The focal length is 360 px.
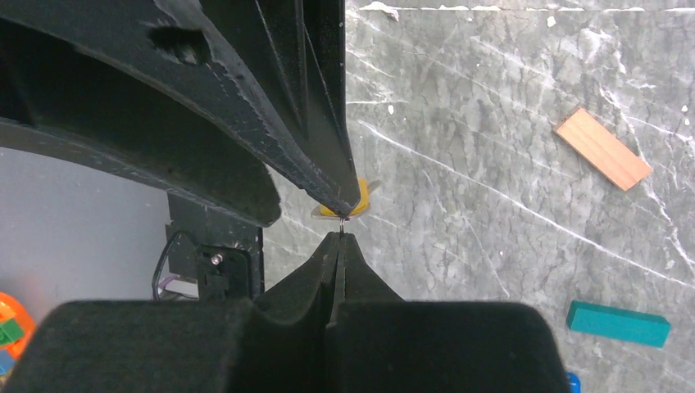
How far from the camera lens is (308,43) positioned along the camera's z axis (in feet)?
0.342

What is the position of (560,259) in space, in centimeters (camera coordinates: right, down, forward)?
(19.2, 6.0, 32.7)

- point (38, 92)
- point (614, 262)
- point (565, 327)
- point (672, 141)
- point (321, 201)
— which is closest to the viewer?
point (38, 92)

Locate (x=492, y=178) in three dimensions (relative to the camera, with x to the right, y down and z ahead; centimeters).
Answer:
(12.5, -1.4, 32.2)

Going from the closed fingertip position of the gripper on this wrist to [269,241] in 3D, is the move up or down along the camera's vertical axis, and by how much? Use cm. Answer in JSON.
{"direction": "down", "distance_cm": 3.5}

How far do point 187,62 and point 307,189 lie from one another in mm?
52

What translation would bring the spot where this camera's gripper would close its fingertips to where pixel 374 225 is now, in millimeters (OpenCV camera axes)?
(26, 13, 215)

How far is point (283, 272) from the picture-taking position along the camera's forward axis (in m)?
0.409

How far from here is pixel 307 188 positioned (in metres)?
0.106

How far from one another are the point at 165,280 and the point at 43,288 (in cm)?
23.4

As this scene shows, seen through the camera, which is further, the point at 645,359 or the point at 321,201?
the point at 645,359

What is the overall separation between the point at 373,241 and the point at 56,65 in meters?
0.316

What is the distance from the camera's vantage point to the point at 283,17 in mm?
84

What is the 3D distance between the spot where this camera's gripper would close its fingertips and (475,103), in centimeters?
21.7

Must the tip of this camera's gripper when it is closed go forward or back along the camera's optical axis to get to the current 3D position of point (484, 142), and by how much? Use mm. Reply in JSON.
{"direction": "forward", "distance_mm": 166}

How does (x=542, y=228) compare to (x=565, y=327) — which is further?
(x=565, y=327)

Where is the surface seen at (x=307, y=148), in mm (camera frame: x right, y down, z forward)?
(-12, -12, 94)

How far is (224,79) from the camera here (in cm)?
6.5

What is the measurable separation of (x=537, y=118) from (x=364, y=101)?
0.493 ft

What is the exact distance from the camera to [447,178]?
0.332m

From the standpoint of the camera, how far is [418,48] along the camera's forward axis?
0.307 m

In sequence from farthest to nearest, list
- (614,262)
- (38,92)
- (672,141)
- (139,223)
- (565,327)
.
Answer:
(139,223) > (565,327) > (614,262) > (672,141) > (38,92)

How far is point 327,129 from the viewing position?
0.356 ft

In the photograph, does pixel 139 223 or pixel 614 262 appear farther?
pixel 139 223

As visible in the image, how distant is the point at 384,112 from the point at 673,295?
0.304 meters

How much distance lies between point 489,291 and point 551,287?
0.056 metres

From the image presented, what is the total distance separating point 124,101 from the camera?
85 millimetres
